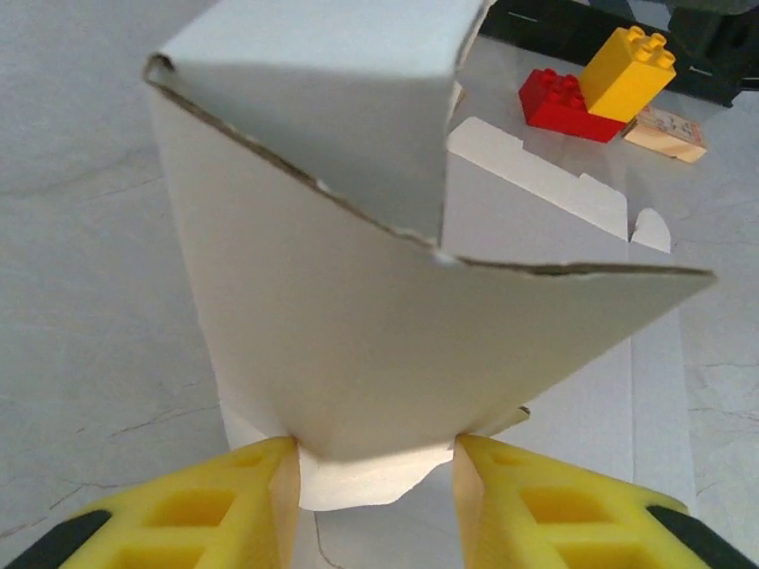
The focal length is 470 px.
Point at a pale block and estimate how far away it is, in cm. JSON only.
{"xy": [664, 132], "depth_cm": 31.8}
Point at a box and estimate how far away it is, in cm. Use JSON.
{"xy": [356, 321], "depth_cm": 5.9}
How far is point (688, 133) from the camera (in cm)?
32.7
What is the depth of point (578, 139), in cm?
31.0
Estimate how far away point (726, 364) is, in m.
0.253
